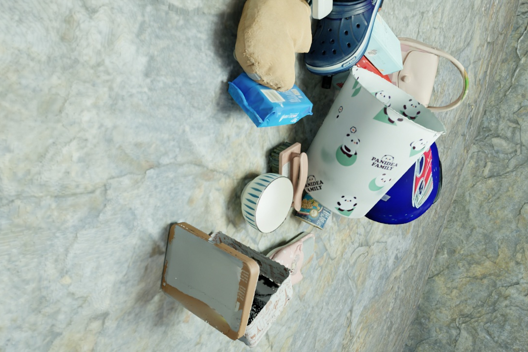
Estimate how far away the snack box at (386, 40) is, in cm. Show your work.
Edges: (372, 27), (402, 68)
Real size across the line of sight ≈ 11.1 cm
Apparent size = √((402 - 372)² + (68 - 27)²) = 51 px
Focal length ≈ 450 px
Depth = focal length × real size / apparent size = 450 × 11.1 / 51 = 97.9 cm
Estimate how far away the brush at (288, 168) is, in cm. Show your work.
Edges: (271, 152), (301, 204)
Real size across the line of sight ≈ 12.5 cm
Apparent size = √((301 - 271)² + (204 - 152)²) = 60 px
Depth = focal length × real size / apparent size = 450 × 12.5 / 60 = 93.8 cm
